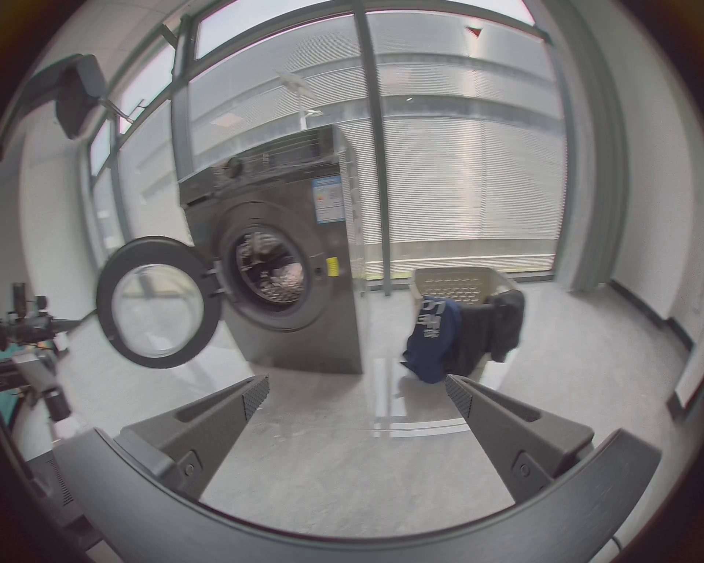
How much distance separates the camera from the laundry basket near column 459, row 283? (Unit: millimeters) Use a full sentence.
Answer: The distance between the lens and the laundry basket near column 459, row 283 is 756 millimeters.
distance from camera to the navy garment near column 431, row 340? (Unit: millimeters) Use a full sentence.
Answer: The range from the camera to the navy garment near column 431, row 340 is 551 millimeters.
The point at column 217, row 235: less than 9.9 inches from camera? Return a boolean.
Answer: false
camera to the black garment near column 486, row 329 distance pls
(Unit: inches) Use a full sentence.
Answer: The black garment near column 486, row 329 has a depth from the camera of 20.4 inches.
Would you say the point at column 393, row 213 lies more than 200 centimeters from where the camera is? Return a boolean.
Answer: false
